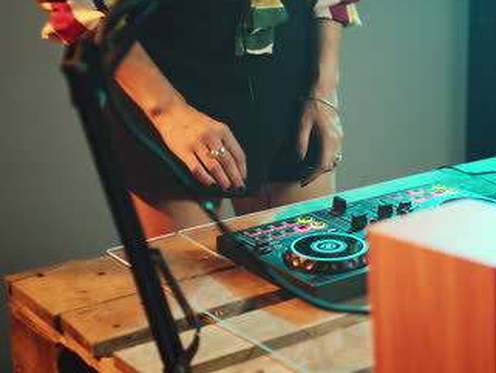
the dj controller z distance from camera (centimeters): 175
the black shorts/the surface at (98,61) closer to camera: surface at (98,61)
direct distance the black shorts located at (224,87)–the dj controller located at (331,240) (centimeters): 48
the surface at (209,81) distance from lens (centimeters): 212
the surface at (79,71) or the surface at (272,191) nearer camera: surface at (79,71)
